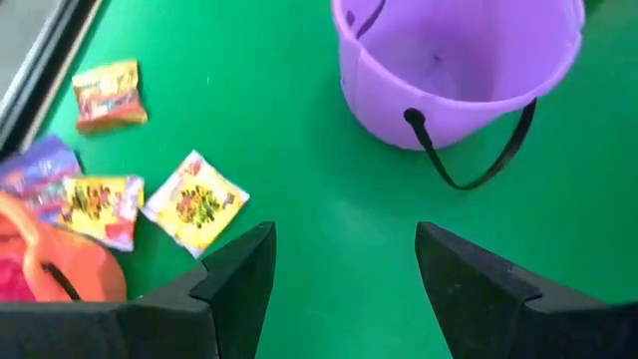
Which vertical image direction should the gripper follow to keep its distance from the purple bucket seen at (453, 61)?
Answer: Down
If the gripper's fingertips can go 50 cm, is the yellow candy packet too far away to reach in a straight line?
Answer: No
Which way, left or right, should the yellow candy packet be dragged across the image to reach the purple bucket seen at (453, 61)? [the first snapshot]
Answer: Right
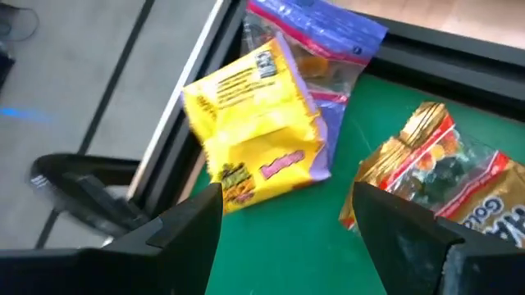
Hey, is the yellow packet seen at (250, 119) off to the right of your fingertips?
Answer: No
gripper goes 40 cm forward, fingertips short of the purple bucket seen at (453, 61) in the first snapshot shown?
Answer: No
